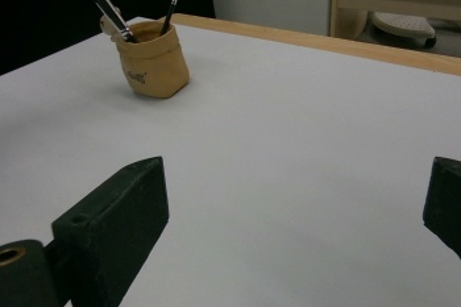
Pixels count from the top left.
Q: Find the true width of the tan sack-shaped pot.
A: about 7.7 centimeters
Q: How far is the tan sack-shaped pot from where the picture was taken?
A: about 34.2 centimeters
